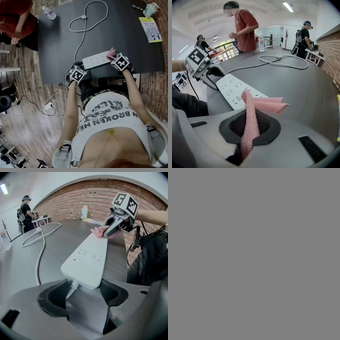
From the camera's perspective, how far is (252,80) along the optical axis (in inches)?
8.70

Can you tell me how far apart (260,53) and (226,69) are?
0.406 m

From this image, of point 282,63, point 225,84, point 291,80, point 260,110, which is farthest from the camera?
point 282,63

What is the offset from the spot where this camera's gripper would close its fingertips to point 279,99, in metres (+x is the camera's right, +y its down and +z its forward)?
(0.081, -0.008, 0.020)

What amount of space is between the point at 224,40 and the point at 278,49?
478.2 centimetres

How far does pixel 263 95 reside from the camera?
14.2cm

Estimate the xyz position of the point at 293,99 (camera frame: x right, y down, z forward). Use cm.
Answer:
(13.0, 5.3, 14.5)

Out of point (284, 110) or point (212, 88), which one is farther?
point (212, 88)

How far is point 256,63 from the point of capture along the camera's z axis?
33.7 cm

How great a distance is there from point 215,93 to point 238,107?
146 millimetres

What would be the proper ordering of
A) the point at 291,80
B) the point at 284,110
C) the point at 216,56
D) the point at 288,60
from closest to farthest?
the point at 284,110 → the point at 291,80 → the point at 288,60 → the point at 216,56

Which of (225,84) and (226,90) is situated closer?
(226,90)

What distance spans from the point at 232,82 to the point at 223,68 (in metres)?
0.286

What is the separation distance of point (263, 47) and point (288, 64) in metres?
0.385

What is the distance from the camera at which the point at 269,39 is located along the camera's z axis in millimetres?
3714

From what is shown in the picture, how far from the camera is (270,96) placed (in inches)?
6.37

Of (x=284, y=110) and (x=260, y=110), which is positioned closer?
(x=260, y=110)

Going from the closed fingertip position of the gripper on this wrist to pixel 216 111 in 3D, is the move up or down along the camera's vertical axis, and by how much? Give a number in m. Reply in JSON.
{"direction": "down", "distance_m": 0.046}

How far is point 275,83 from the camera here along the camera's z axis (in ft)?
0.655

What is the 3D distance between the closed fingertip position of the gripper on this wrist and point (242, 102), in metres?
0.028

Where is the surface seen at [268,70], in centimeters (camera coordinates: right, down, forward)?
(6.9, -7.7, 26.6)

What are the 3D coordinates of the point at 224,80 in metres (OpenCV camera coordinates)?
(-0.138, -0.017, 0.193)

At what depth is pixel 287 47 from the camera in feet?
11.356

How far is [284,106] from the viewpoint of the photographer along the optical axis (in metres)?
0.110

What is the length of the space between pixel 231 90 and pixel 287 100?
0.629 feet

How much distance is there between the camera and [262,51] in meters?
0.544

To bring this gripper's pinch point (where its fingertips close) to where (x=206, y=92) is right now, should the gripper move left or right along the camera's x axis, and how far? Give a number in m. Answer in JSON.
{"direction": "left", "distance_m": 0.238}
